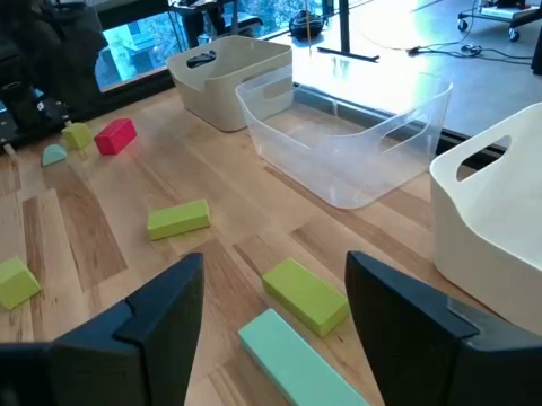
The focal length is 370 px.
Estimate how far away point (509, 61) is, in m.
2.582
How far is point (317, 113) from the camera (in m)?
0.516
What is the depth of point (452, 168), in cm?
24.3
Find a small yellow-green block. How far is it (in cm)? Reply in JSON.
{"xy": [181, 219], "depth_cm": 35.7}
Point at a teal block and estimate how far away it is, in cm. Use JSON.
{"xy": [313, 387], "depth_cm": 20.5}
